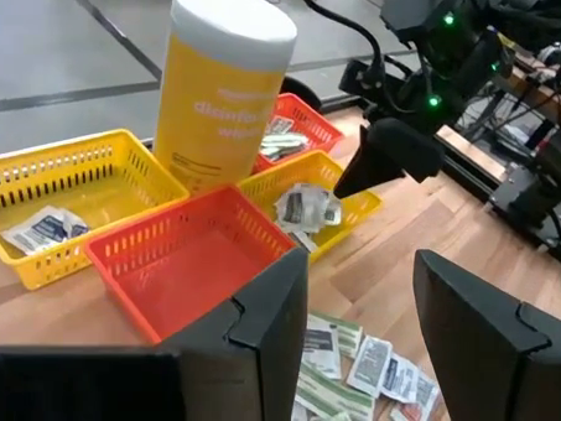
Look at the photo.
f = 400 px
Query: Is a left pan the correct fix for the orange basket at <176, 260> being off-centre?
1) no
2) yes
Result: 2) yes
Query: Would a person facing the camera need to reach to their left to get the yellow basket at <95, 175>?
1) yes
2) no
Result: 2) no
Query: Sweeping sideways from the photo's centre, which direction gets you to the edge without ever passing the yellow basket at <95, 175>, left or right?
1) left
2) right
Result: 2) right
